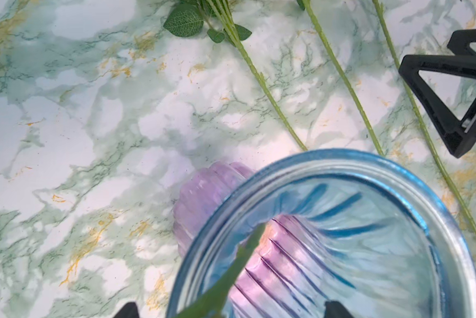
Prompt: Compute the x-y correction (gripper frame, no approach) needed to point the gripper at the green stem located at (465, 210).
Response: Right by 30.8 centimetres, then down by 12.8 centimetres

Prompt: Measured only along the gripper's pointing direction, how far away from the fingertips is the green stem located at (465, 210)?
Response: Approx. 22.9 centimetres

